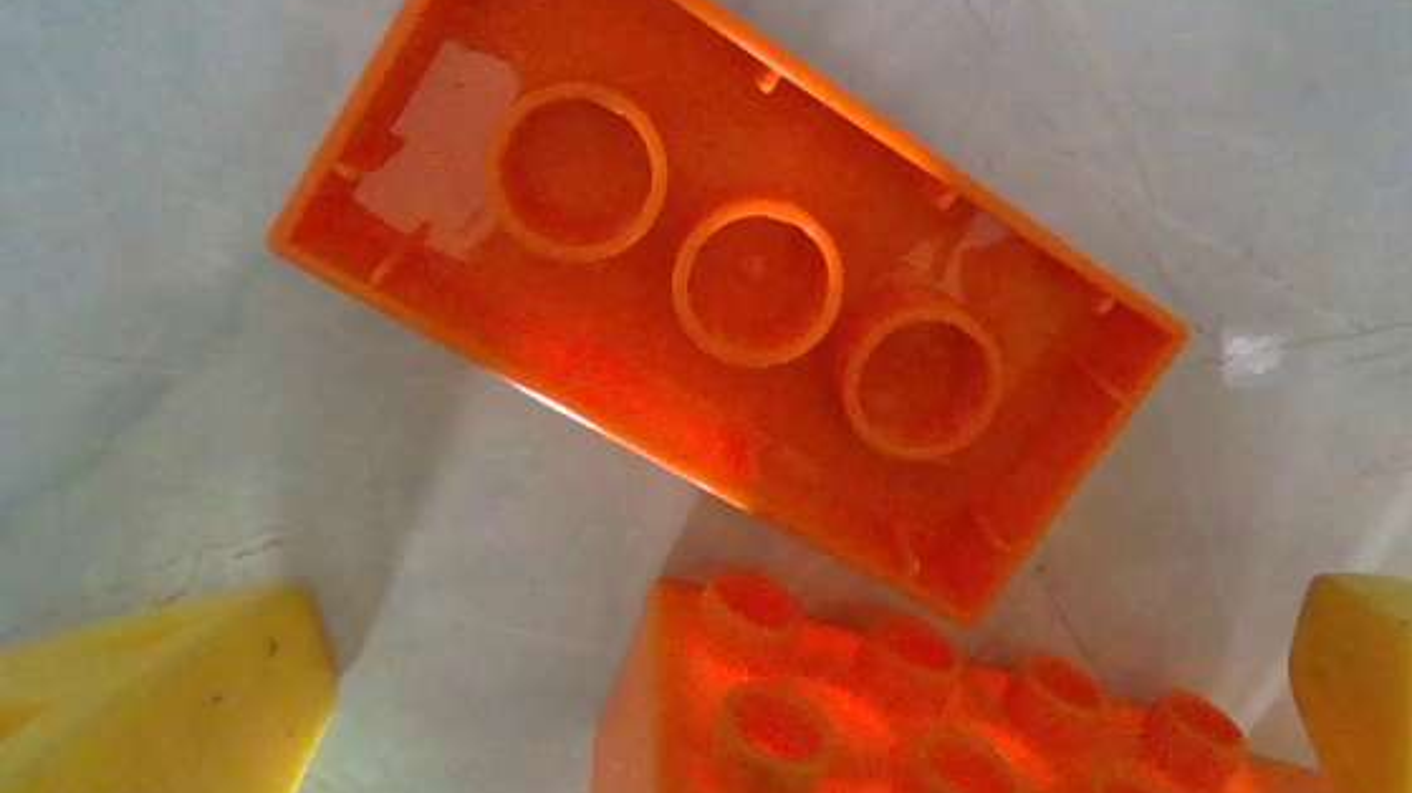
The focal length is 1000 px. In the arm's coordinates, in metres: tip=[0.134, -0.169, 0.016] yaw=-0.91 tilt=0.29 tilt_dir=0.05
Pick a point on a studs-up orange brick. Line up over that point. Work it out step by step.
Studs-up orange brick: pixel (935, 741)
Where the gripper would land: (802, 631)
Gap right in the image ≈ 0.008 m
Gap up in the image ≈ 0.000 m
Image right, in the arm's axes = (cos(yaw), sin(yaw)) = (cos(-0.91), sin(-0.91)) = (0.614, -0.790)
Image up, in the arm's axes = (-sin(yaw), cos(yaw)) = (0.790, 0.614)
Move = gap right × image right + gap up × image up = 0.008 × (0.614, -0.790) + 0.000 × (0.790, 0.614) = (0.005, -0.006) m
Target = tip + move = (0.134, -0.169) + (0.005, -0.006) = (0.139, -0.175) m
Length of the move = √(0.005² + (-0.006)²) = 0.008 m
Lined up before the move (within 0.02 m)? 0.008 < 0.02, so yes
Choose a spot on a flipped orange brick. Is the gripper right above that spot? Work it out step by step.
Flipped orange brick: pixel (736, 281)
Where the gripper would land: (802, 631)
Gap right in the image ≈ -0.007 m
Gap up in the image ≈ 0.036 m
Image right, in the arm's axes = (cos(yaw), sin(yaw)) = (cos(-0.91), sin(-0.91)) = (0.614, -0.790)
Image up, in the arm's axes = (-sin(yaw), cos(yaw)) = (0.790, 0.614)
Move = gap right × image right + gap up × image up = -0.007 × (0.614, -0.790) + 0.036 × (0.790, 0.614) = (0.024, 0.028) m
Target = tip + move = (0.134, -0.169) + (0.024, 0.028) = (0.158, -0.141) m
Length of the move = √(0.024² + 0.028²) = 0.037 m
Lined up (within 0.02 m)? 0.037 ≥ 0.02, so no
